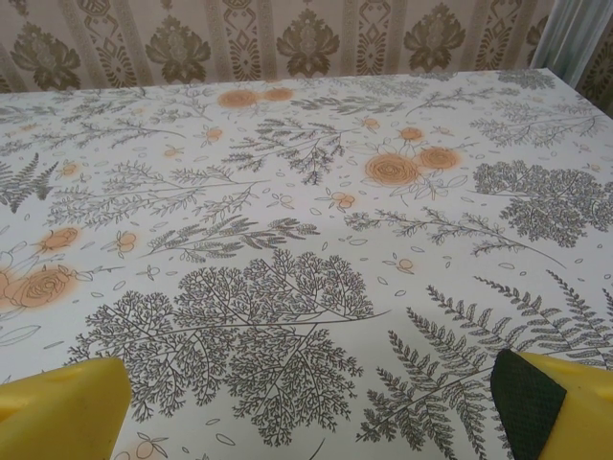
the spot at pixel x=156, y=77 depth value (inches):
16.3
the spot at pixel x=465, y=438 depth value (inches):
6.1
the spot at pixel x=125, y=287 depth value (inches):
8.4
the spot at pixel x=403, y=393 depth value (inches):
6.6
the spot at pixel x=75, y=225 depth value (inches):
9.9
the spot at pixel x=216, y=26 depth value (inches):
15.2
